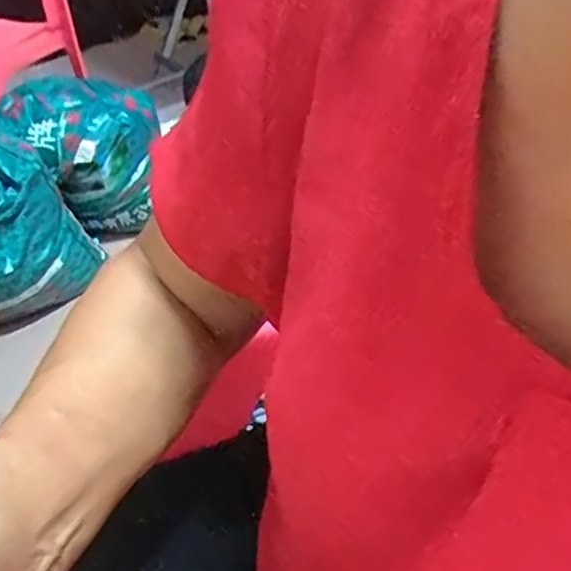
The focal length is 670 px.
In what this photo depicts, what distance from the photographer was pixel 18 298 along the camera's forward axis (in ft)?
3.65

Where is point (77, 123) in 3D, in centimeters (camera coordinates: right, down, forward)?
(-38.3, -29.7, 121.5)

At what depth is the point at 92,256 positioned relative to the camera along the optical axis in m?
1.26

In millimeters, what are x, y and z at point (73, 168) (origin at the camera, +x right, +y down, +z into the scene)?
(-387, -213, 1200)

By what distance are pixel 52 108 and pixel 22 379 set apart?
521 millimetres

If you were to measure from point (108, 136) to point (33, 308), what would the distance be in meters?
0.34

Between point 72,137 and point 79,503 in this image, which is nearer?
point 79,503

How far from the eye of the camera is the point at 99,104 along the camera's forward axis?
1.22m

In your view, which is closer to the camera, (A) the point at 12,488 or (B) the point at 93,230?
(A) the point at 12,488

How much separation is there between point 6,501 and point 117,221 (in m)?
1.15

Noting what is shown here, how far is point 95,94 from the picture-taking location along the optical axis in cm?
123.5

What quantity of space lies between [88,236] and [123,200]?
10.4 cm

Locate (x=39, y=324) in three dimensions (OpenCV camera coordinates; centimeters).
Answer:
(-48.2, 7.5, 126.0)

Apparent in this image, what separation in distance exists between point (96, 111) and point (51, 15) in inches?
11.97

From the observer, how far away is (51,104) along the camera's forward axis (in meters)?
1.20

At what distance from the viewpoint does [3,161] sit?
3.362 feet

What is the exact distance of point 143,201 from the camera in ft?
4.32

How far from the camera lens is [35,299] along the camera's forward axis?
1.16m

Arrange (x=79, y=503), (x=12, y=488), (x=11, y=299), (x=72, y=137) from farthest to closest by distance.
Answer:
1. (x=72, y=137)
2. (x=11, y=299)
3. (x=79, y=503)
4. (x=12, y=488)

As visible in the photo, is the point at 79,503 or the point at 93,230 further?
the point at 93,230

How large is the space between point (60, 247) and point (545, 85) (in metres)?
1.09

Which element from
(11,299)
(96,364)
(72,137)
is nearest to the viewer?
(96,364)

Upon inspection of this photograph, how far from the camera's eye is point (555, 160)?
16.7 cm
